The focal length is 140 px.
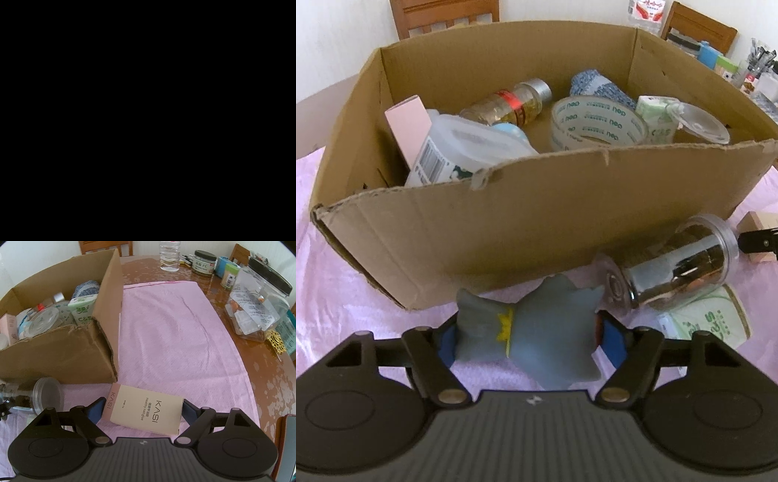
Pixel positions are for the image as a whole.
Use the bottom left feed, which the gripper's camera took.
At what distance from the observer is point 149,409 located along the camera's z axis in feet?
0.405

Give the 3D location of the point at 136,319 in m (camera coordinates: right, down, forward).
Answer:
(-0.011, -0.083, 0.224)

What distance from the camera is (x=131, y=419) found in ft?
0.391

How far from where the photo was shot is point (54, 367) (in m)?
0.116

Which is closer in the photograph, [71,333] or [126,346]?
[71,333]

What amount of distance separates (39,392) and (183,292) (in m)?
0.317

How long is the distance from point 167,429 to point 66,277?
320mm

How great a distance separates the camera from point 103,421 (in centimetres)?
14.8

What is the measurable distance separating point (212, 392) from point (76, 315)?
215 millimetres

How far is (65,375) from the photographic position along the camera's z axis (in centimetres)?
13.6

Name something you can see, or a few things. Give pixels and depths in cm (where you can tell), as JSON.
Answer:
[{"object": "clear container", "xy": [259, 302]}, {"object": "beige KASI nail glue box", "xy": [144, 409], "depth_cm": 12.4}, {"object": "water bottle", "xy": [170, 255]}]

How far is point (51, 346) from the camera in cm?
8.9

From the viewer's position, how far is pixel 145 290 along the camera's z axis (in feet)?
0.883

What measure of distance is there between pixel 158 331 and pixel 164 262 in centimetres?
28.0

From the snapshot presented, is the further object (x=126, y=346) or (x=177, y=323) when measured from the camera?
(x=177, y=323)

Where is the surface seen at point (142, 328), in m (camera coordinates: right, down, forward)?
(-0.002, -0.062, 0.212)

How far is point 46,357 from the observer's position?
10.0 centimetres

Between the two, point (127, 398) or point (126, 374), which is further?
point (126, 374)
